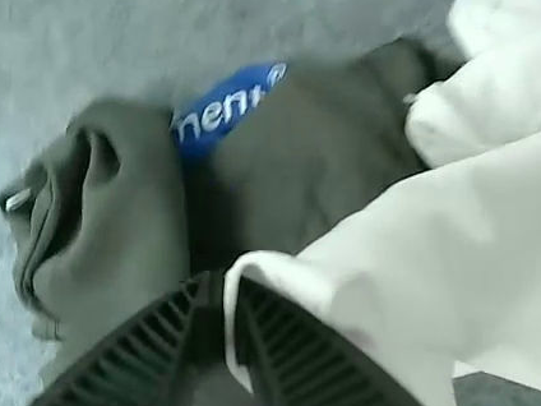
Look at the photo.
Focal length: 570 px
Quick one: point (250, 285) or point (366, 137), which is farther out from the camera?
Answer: point (366, 137)
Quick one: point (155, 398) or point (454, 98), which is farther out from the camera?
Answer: point (454, 98)
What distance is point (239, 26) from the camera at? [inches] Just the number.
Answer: 13.1
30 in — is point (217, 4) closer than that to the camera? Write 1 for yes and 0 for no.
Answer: 1
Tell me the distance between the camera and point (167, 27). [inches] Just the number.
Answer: 13.8
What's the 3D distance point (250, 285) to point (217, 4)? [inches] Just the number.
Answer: 10.1
